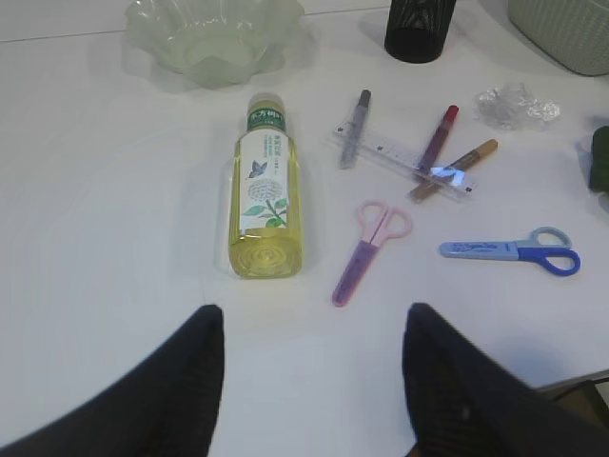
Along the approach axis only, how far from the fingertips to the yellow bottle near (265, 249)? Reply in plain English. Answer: To be level with the yellow bottle near (265, 249), the gripper must still advance 9.3 in.
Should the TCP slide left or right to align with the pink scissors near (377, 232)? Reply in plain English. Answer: The lateral correction needed for the pink scissors near (377, 232) is to the right.
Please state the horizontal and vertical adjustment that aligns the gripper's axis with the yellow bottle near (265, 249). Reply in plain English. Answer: The in-plane displacement from the gripper axis to the yellow bottle near (265, 249) amounts to 1.4 in to the left and 3.3 in down.
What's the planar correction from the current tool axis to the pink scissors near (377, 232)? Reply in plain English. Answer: The sideways and vertical offset from the gripper's axis to the pink scissors near (377, 232) is 2.5 in to the right and 3.9 in down.
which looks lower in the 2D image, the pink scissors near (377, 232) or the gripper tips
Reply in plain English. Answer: The gripper tips are lower in the 2D image.
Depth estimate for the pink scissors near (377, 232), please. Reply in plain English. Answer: The camera is separated from the pink scissors near (377, 232) by 17.4 in.
